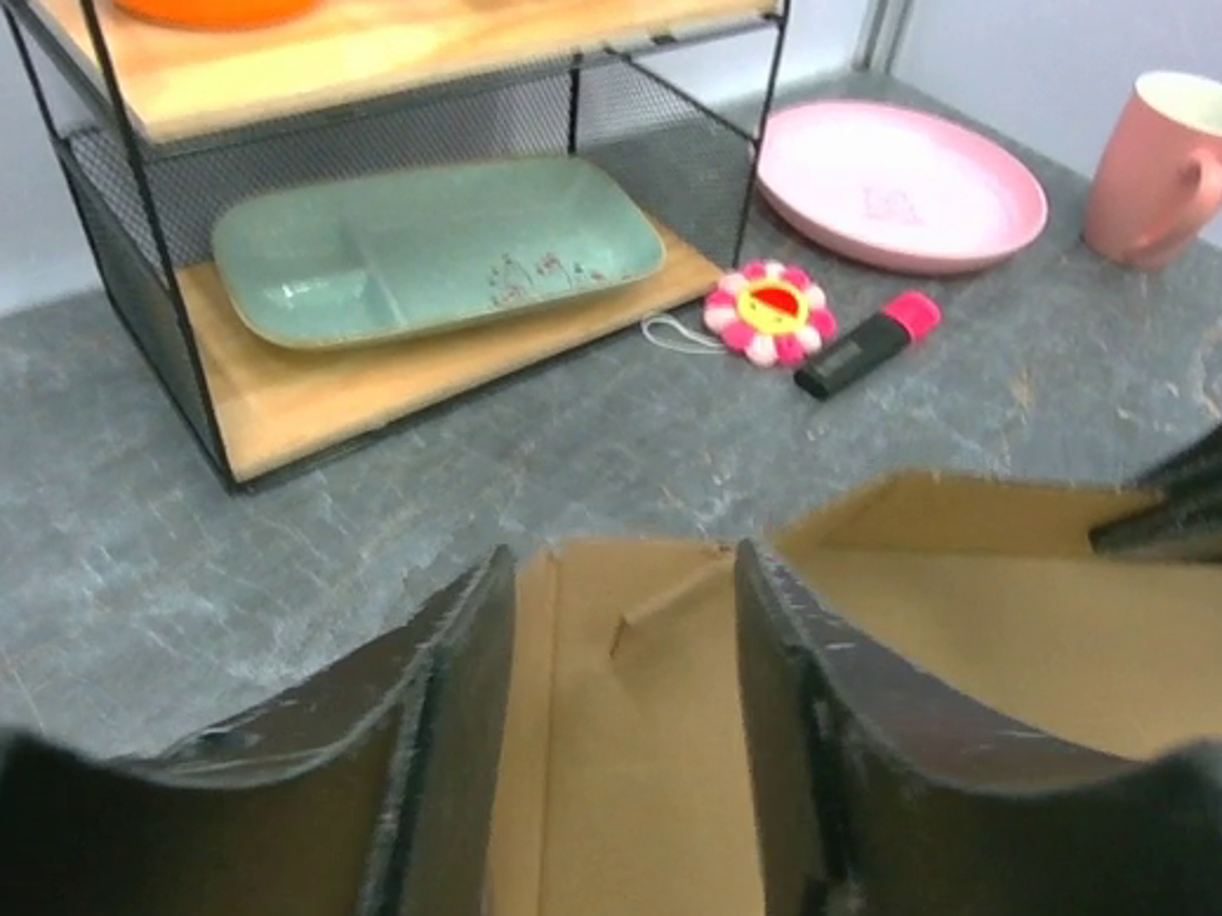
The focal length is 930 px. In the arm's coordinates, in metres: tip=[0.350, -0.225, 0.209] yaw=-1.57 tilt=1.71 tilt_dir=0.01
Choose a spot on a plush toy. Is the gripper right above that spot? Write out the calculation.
Plush toy: pixel (766, 309)
Spot straight below the gripper: (589, 845)
Error right in the picture ~ 0.090 m
Error up in the picture ~ 0.326 m
Picture right, in the arm's axes = (cos(yaw), sin(yaw)) = (cos(-1.57), sin(-1.57)) = (0.001, -1.000)
Picture up, in the arm's axes = (-sin(yaw), cos(yaw)) = (1.000, 0.001)
Move = error right * picture right + error up * picture up = 0.090 * (0.001, -1.000) + 0.326 * (1.000, 0.001) = (0.326, -0.090) m
New position = tip + move = (0.350, -0.225) + (0.326, -0.090) = (0.676, -0.315) m
Distance to move = sqrt(0.326**2 + (-0.090)**2) = 0.338 m
Lined up (within 0.02 m)? 0.338 >= 0.02, so no
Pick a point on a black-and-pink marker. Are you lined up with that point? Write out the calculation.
Black-and-pink marker: pixel (912, 314)
Spot straight below the gripper: (589, 845)
Error right in the picture ~ 0.174 m
Error up in the picture ~ 0.335 m
Picture right, in the arm's axes = (cos(yaw), sin(yaw)) = (cos(-1.57), sin(-1.57)) = (0.001, -1.000)
Picture up, in the arm's axes = (-sin(yaw), cos(yaw)) = (1.000, 0.001)
Move = error right * picture right + error up * picture up = 0.174 * (0.001, -1.000) + 0.335 * (1.000, 0.001) = (0.335, -0.174) m
New position = tip + move = (0.350, -0.225) + (0.335, -0.174) = (0.685, -0.399) m
Distance to move = sqrt(0.335**2 + (-0.174)**2) = 0.377 m
Lined up (within 0.02 m)? 0.377 >= 0.02, so no
